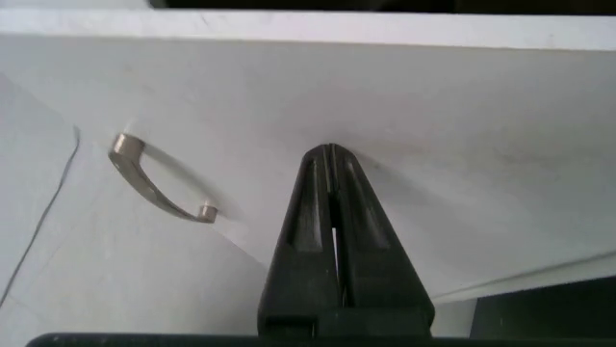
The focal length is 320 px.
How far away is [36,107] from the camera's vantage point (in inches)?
48.09

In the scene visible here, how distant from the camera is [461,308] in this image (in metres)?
0.77

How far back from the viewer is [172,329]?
0.82m
